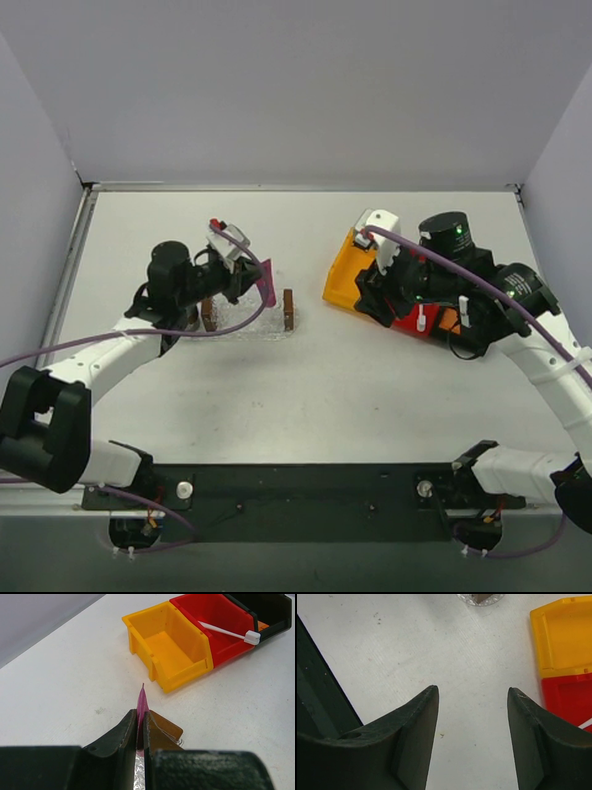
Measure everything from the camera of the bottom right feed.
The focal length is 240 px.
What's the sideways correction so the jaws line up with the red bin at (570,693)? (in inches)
7 inches right
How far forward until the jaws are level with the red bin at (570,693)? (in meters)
0.16 meters
